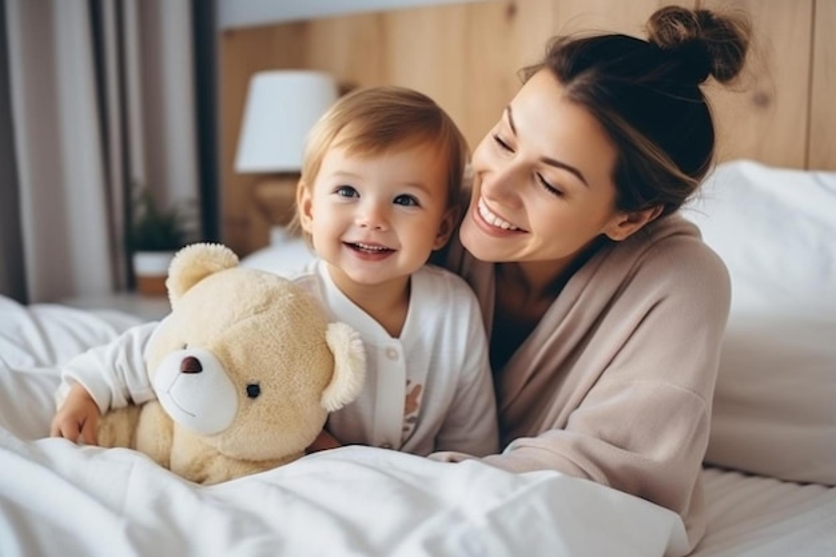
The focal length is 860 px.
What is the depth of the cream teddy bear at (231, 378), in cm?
89.4
